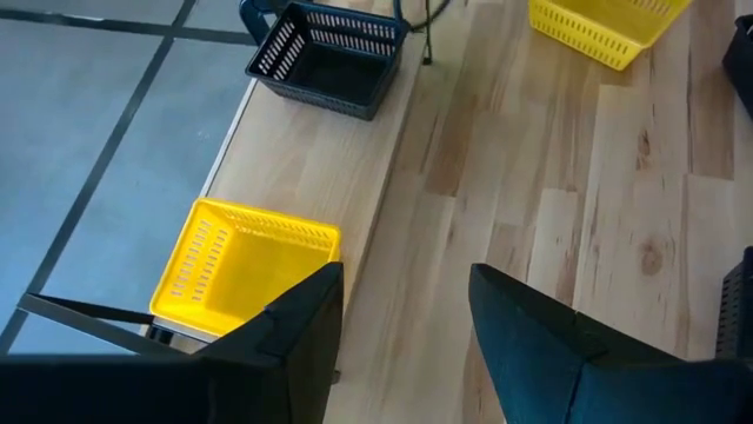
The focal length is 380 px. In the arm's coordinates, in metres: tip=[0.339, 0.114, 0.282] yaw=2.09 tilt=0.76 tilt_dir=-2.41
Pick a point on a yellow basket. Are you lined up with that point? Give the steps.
Yellow basket: pixel (242, 264)
Spot straight below the gripper: (449, 347)
Error right in the picture ≈ -0.203 m
Error up in the picture ≈ 0.080 m
Picture right, in the arm's axes = (cos(yaw), sin(yaw)) = (cos(2.09), sin(2.09)) = (-0.496, 0.868)
Picture up, in the arm's axes = (-sin(yaw), cos(yaw)) = (-0.868, -0.496)
Move = error right · picture right + error up · picture up = -0.203 · (-0.496, 0.868) + 0.080 · (-0.868, -0.496) = (0.031, -0.216) m
Goal = tip + move = (0.339, 0.114) + (0.031, -0.216) = (0.370, -0.102) m
Distance to move = √(0.031² + (-0.216)²) = 0.218 m
Lined up (within 0.02 m)? 0.218 ≥ 0.02, so no
